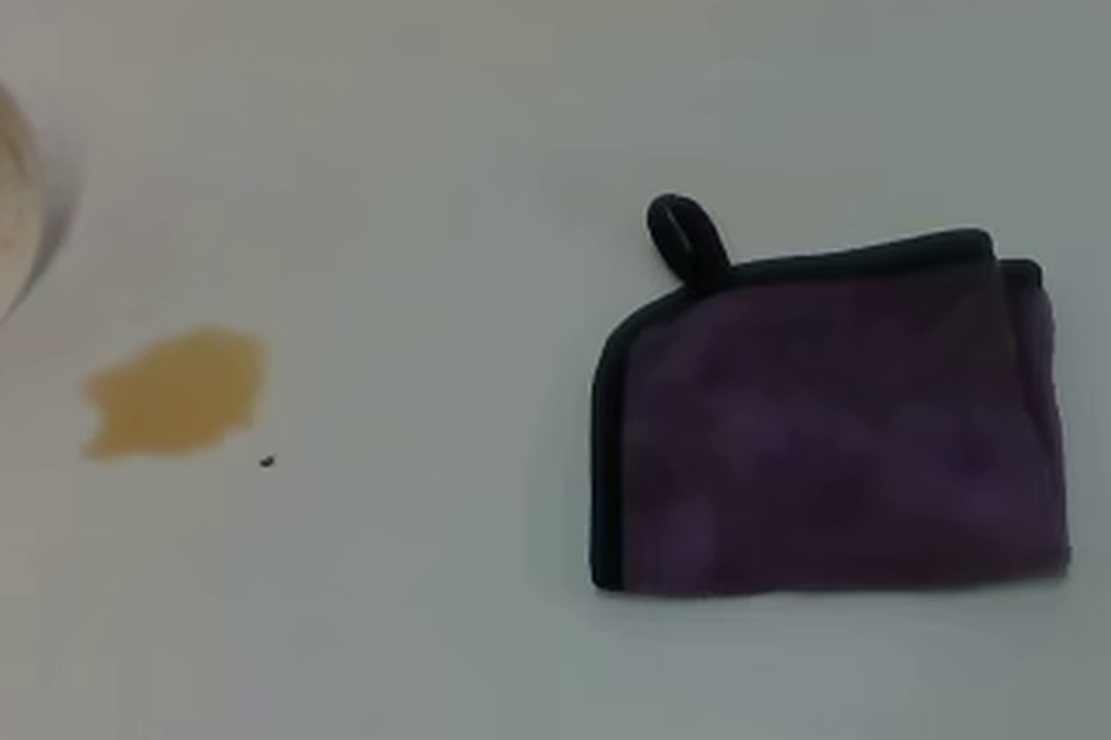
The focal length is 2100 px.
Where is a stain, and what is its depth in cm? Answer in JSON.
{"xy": [185, 392], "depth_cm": 59.6}
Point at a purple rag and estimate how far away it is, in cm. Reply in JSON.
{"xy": [832, 423], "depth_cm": 57.5}
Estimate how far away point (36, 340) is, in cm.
60.7
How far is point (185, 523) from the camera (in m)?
0.57
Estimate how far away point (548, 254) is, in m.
0.62
